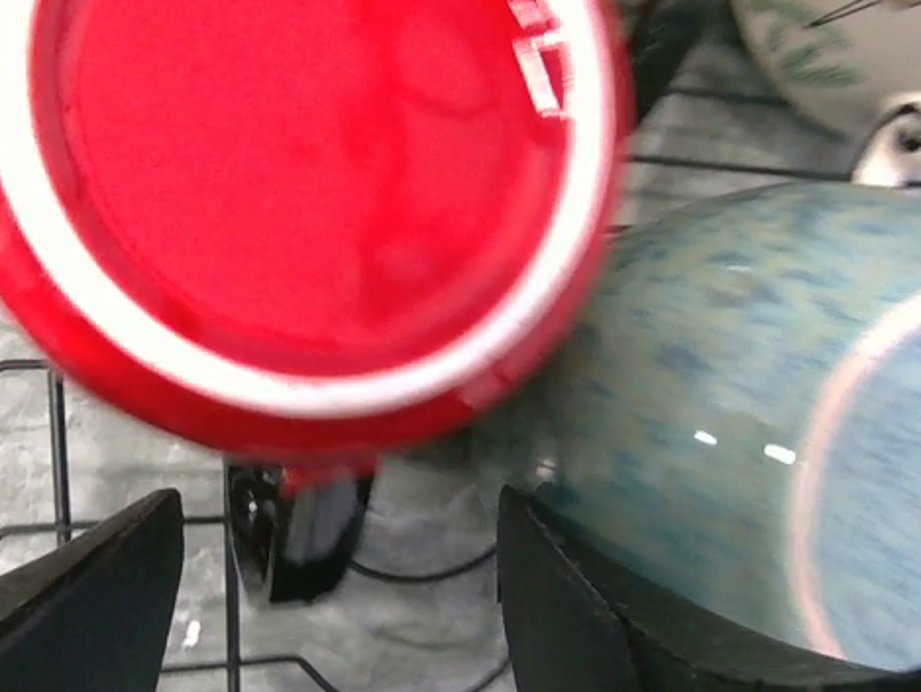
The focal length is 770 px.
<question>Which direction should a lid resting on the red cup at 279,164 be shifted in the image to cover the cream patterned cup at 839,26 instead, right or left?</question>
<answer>Right.</answer>
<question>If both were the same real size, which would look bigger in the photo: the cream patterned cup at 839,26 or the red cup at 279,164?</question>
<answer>The red cup.</answer>
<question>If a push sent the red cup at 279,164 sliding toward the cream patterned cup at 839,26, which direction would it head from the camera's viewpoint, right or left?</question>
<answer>Right.</answer>
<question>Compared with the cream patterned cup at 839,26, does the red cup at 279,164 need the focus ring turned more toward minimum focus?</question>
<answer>Yes.</answer>
